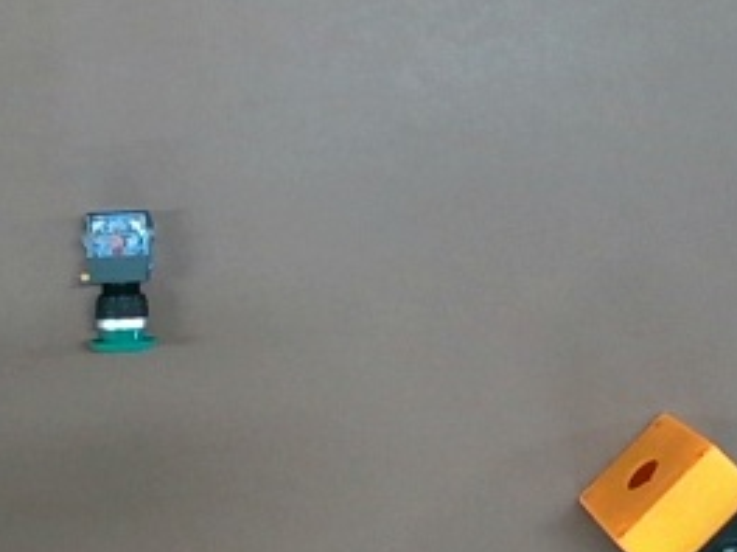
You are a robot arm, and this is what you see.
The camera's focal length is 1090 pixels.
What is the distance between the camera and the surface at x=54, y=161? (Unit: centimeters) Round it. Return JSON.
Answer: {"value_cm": 60}
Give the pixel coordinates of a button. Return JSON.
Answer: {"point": [116, 284]}
